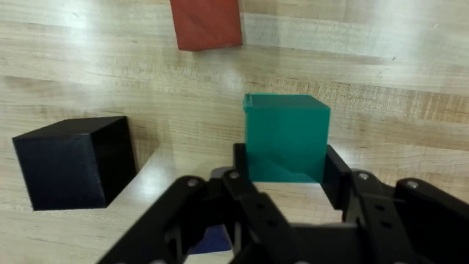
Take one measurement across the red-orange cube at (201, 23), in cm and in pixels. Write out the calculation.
Real size ≈ 4.7 cm
Edge pixels: (174, 26), (240, 20)
Size in the image = √((240 − 174)² + (26 − 20)²) = 66 px
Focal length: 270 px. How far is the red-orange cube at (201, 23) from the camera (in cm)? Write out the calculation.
Depth = focal length × real size / size in the image = 270 × 4.7 / 66 = 19.2 cm
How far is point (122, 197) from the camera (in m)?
0.30
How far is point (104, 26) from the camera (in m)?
0.25
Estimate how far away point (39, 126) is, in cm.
28.4
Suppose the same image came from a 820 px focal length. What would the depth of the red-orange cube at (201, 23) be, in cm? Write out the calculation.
Depth = focal length × real size / size in the image = 820 × 4.7 / 66 = 58.4 cm
